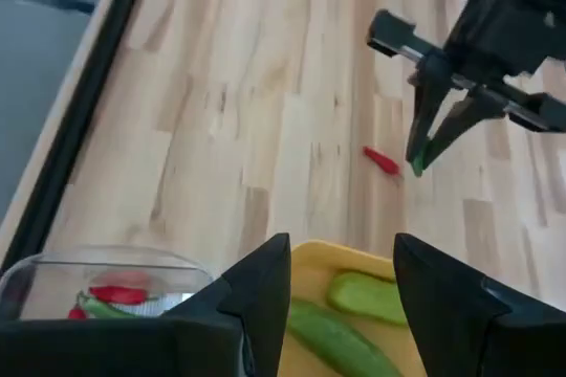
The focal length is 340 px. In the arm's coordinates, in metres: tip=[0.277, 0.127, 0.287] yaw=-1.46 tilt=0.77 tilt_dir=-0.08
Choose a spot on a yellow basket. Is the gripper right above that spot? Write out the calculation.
Yellow basket: at (321, 258)
Where the gripper would land: (274, 311)
Error right in the picture ≈ 0.044 m
Error up in the picture ≈ 0.052 m
Picture right, in the arm's axes = (cos(yaw), sin(yaw)) = (cos(-1.46), sin(-1.46)) = (0.111, -0.994)
Picture up, in the arm's axes = (-sin(yaw), cos(yaw)) = (0.994, 0.111)
Move = error right × picture right + error up × picture up = 0.044 × (0.111, -0.994) + 0.052 × (0.994, 0.111) = (0.057, -0.038) m
Target = tip + move = (0.277, 0.127) + (0.057, -0.038) = (0.334, 0.089) m
Length of the move = √(0.057² + (-0.038)²) = 0.069 m
Lined up (within 0.02 m)? 0.069 ≥ 0.02, so no
